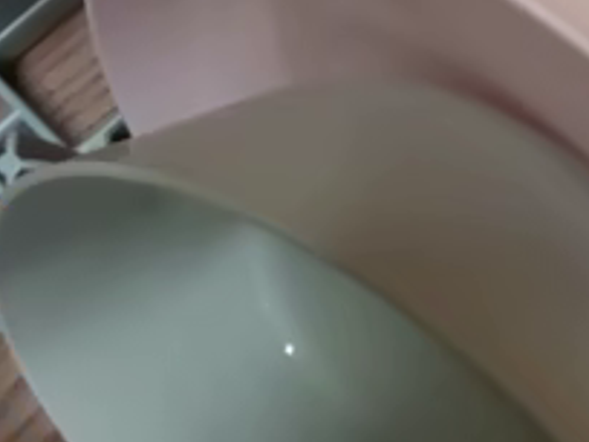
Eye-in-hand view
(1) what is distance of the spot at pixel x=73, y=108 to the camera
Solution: 28.2 cm
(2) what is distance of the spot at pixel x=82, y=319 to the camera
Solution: 16.0 cm
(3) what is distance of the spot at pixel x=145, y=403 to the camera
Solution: 17.2 cm
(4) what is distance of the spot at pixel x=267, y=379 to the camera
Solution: 18.0 cm
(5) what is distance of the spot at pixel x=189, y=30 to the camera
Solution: 17.1 cm
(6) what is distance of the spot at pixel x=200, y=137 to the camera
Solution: 11.3 cm
